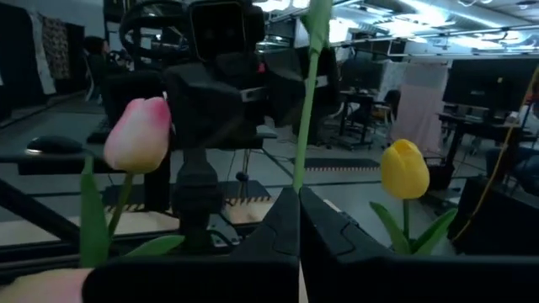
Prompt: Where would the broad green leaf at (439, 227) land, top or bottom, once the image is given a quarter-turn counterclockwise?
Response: Top

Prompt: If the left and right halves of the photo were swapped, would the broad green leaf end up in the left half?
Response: Yes

